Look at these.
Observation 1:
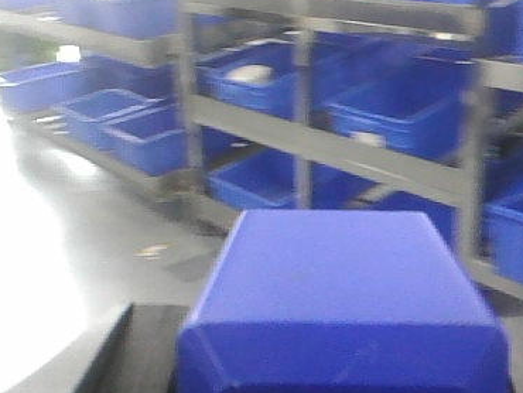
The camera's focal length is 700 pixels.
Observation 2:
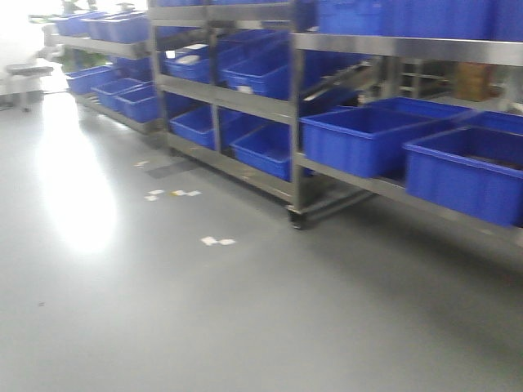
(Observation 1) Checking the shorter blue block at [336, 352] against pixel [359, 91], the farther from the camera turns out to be pixel [359, 91].
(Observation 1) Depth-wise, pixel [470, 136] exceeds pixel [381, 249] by one thousand five hundred seventy-seven millimetres.
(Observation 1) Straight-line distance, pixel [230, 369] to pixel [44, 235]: three thousand twenty-five millimetres.
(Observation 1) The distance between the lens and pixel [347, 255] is one hundred six millimetres.
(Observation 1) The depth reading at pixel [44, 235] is two thousand nine hundred seventy-one millimetres.
